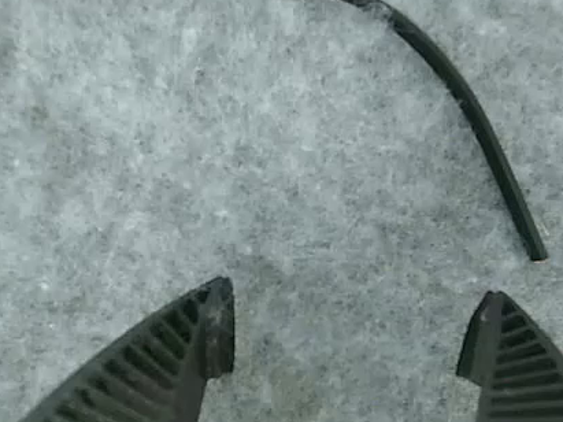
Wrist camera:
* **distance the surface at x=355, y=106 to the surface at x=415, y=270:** 4.0 centimetres
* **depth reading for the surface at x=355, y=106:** 13.9 centimetres
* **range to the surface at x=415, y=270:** 14.2 centimetres
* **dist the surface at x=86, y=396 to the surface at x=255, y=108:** 6.9 centimetres
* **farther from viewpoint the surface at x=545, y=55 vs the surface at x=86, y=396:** the surface at x=545, y=55
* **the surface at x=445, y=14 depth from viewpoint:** 14.4 centimetres
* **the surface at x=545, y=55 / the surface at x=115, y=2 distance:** 10.1 centimetres
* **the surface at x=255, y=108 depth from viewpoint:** 13.5 centimetres
